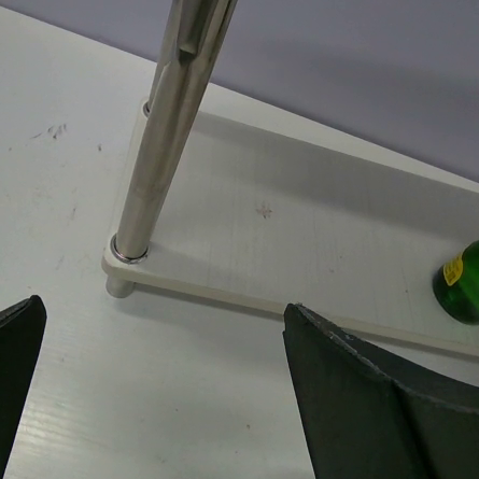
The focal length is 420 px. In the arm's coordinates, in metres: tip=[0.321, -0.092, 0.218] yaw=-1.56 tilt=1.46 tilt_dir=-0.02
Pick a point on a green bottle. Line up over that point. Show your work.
Green bottle: pixel (478, 285)
Going straight down, the gripper lands at: (95, 425)
Gap right in the image: about 0.285 m
Gap up in the image: about 0.107 m
Image right, in the arm's axes = (cos(yaw), sin(yaw)) = (cos(-1.56), sin(-1.56)) = (0.011, -1.000)
Image up, in the arm's axes = (-sin(yaw), cos(yaw)) = (1.000, 0.011)
Move = gap right * image right + gap up * image up = 0.285 * (0.011, -1.000) + 0.107 * (1.000, 0.011) = (0.110, -0.284) m
Target = tip + move = (0.321, -0.092) + (0.110, -0.284) = (0.431, -0.376) m
Length of the move = sqrt(0.110^2 + (-0.284)^2) = 0.305 m
Lined up before moving (within 0.02 m)? 0.305 >= 0.02, so no
